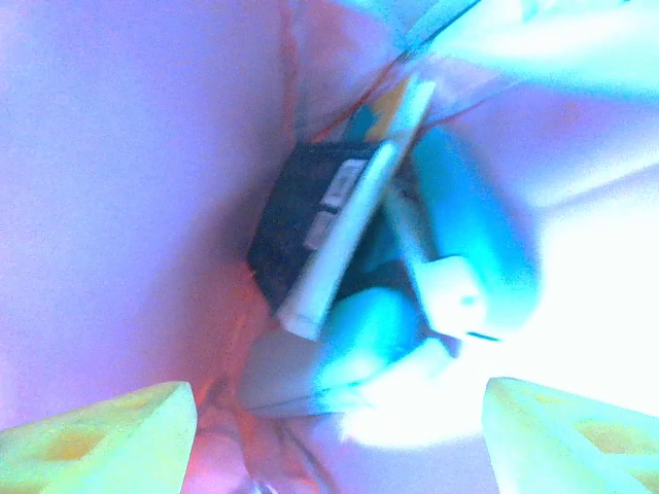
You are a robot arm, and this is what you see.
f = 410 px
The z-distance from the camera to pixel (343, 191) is 26.9 cm.
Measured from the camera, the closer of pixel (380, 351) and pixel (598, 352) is pixel (598, 352).
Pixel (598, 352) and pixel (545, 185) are 10.8 cm apart.
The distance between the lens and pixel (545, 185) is 26.2 cm.
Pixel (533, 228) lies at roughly 25.8 cm from the camera.
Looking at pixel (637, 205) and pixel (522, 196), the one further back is pixel (522, 196).
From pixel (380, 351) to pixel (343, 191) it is 10.6 cm.
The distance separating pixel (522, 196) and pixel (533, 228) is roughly 2.7 cm.
